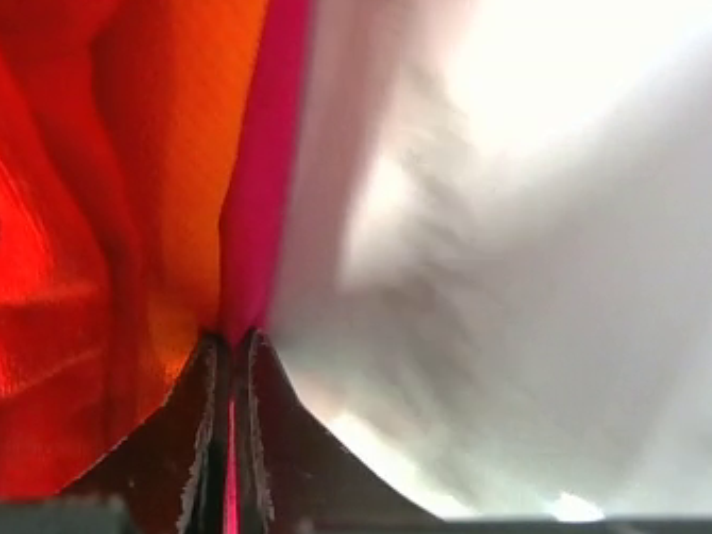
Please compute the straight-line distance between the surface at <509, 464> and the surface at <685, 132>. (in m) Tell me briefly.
Looks like 0.056 m.
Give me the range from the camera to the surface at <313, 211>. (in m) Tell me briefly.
0.130 m.
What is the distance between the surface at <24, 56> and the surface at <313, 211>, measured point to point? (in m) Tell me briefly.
Looks like 0.048 m.
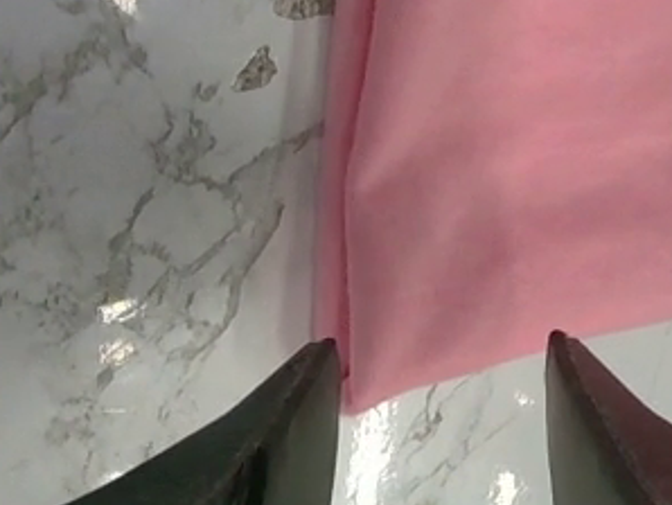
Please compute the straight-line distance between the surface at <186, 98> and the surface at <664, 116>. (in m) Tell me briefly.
Looks like 0.101 m.
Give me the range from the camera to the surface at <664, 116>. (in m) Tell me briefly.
0.182 m.
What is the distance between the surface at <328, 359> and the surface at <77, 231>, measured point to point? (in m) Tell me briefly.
Looks like 0.045 m.
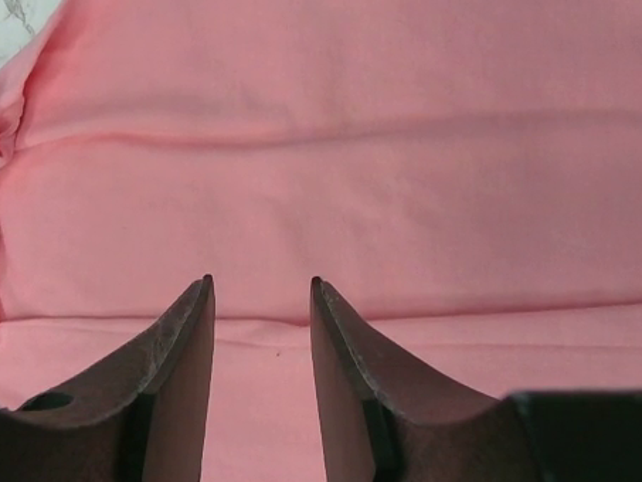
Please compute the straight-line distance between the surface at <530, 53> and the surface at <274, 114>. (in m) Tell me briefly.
Looks like 0.101 m.
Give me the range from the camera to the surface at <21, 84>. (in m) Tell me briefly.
0.279 m.
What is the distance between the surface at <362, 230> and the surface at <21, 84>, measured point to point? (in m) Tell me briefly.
Looks like 0.200 m.
